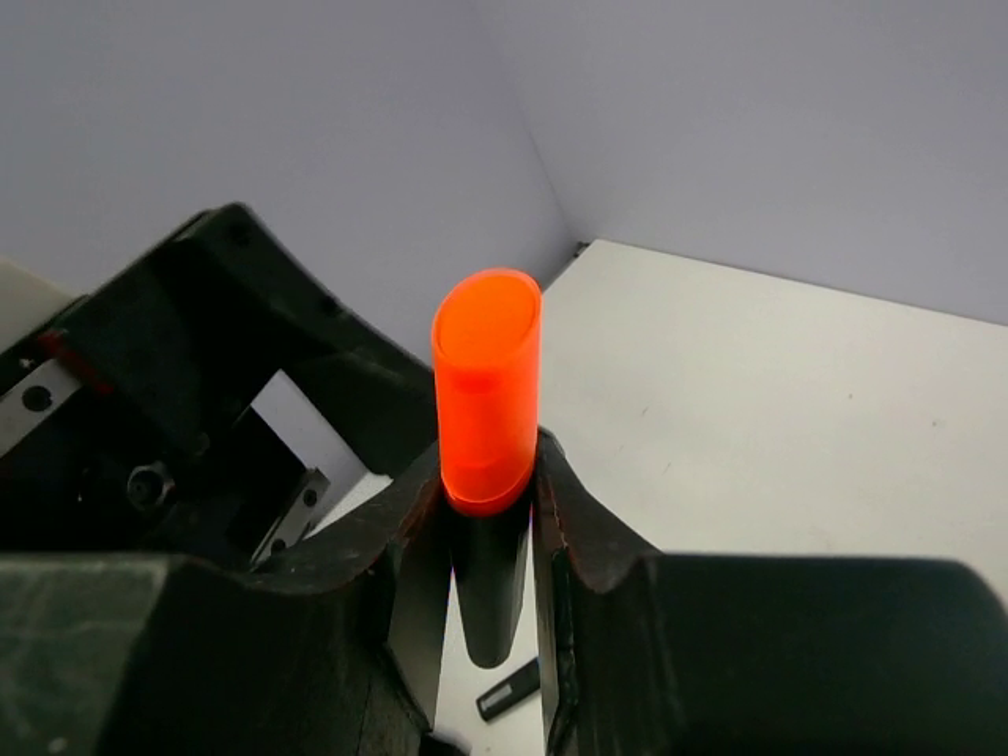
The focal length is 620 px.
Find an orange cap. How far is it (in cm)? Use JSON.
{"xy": [484, 334], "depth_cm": 9.5}
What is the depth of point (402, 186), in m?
0.84
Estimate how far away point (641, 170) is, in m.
0.85
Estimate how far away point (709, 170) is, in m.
0.77
